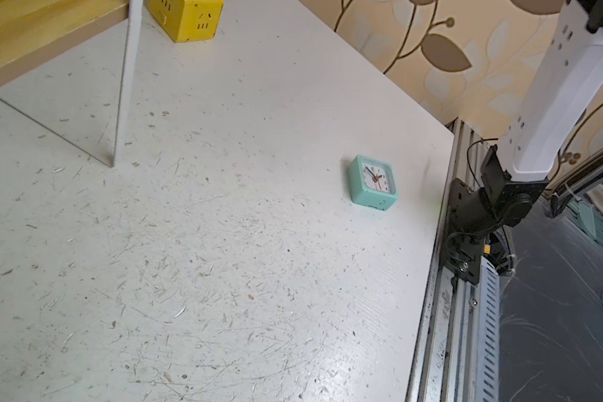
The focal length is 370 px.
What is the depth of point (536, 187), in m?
0.463
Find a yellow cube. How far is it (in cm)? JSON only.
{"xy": [185, 1], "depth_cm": 42.5}
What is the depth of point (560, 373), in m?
0.537
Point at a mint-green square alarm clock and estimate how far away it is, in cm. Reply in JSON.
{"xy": [371, 179], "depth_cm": 49.1}
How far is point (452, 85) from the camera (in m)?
0.780
